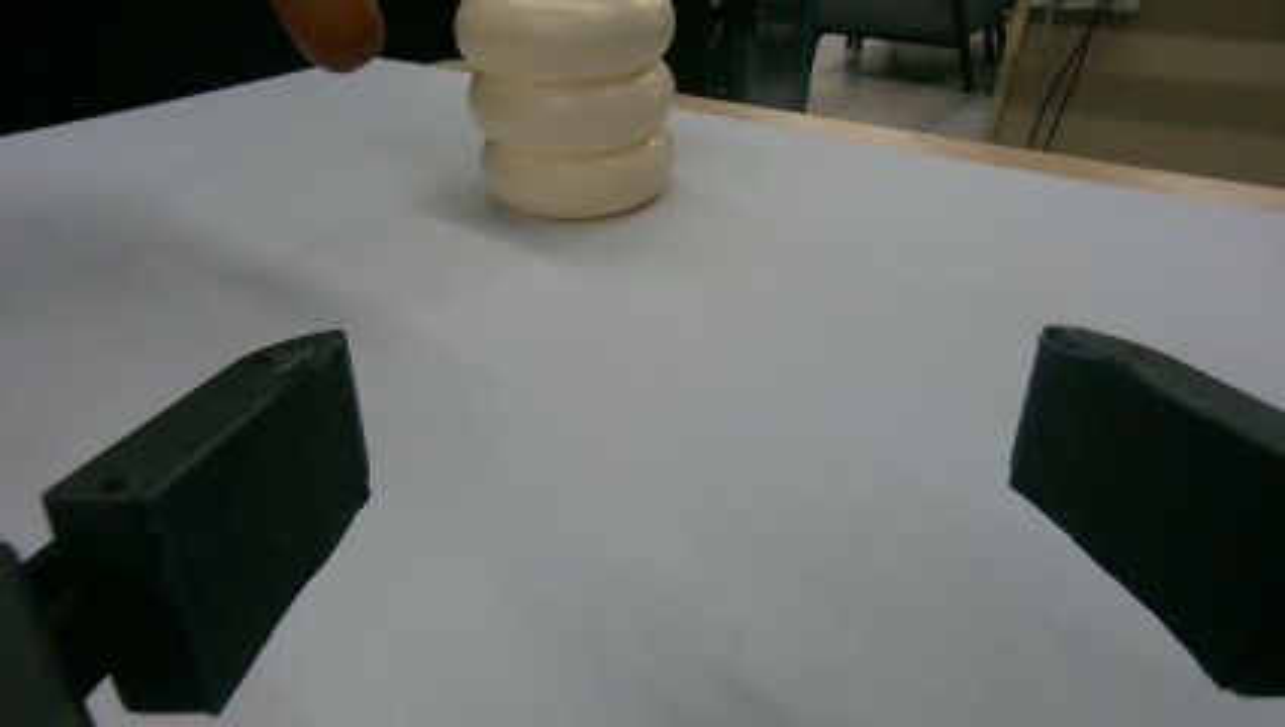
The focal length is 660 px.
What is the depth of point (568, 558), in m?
0.168
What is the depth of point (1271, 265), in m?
0.268
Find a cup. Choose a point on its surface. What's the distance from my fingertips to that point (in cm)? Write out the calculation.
Where the fingertips would meet: pixel (693, 401), depth ≈ 11.2 cm
Cup: pixel (568, 98), depth ≈ 29.3 cm
Ahead = object depth - fingertip depth = 29.3 - 11.2 = 18.1 cm
Right of the fingertips ≈ -4.1 cm
Down from the fingertips ≈ -12.5 cm
Total distance = sqrt(ahead^2 + right^2 + down^2) = sqrt(18.1^2 + (-4.1)^2 + (-12.5)^2) = 22.4 cm
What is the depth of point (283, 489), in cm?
7.3
